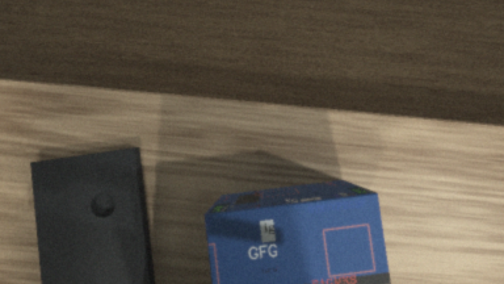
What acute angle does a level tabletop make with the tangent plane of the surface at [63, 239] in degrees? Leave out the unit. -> 0
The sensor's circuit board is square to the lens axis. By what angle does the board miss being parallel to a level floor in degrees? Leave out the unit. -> 2
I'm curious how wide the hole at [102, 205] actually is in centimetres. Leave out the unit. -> 2.1
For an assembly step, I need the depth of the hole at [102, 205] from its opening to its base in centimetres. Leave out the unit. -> 0.8
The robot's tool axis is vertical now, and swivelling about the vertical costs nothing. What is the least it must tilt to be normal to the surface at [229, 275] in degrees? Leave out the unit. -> 0
